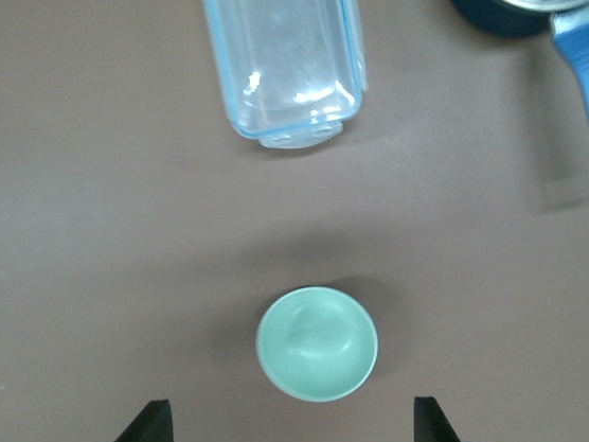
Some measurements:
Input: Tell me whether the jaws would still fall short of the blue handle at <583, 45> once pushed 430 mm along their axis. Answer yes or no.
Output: No
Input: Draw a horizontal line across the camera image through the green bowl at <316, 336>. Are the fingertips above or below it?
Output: Below
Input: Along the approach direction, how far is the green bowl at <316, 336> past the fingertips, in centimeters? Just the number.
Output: 33.5
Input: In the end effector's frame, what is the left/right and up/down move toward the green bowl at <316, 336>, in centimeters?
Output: right by 0.9, then down by 7.8
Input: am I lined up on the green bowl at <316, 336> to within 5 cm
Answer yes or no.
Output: No
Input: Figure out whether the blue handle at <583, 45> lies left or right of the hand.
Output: right
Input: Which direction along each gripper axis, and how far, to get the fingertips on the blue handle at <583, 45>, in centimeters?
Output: right by 25.0, then up by 22.5, then forward by 22.7
